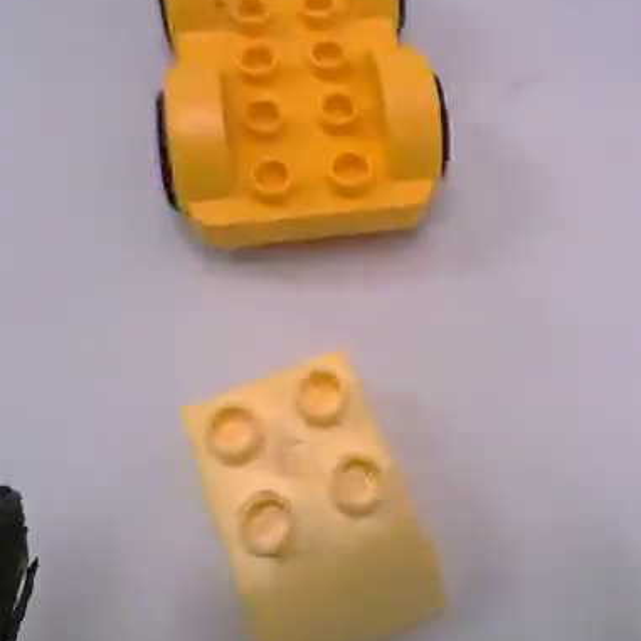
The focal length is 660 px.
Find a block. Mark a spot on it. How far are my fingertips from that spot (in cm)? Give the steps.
Where the fingertips would meet: at (343, 520), depth ≈ 9.5 cm
Block: at (333, 564), depth ≈ 10.7 cm
Ahead = object depth − fingertip depth = 10.7 − 9.5 = 1.2 cm
Right of the fingertips ≈ -0.1 cm
Down from the fingertips ≈ 1.2 cm
Distance = √(ahead² + right² + down²) = √(1.2² + (-0.1)² + 1.2²) = 1.7 cm
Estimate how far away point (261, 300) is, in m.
0.146
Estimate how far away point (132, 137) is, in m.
0.165
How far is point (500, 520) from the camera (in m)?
0.128
